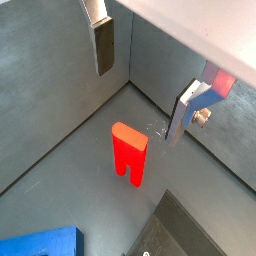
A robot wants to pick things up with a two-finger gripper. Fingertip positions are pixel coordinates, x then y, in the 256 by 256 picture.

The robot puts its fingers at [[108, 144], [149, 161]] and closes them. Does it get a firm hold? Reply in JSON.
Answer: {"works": true}

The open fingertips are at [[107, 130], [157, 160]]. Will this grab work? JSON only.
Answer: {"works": true}

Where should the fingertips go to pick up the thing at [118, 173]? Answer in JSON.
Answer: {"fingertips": [[104, 137], [156, 161]]}

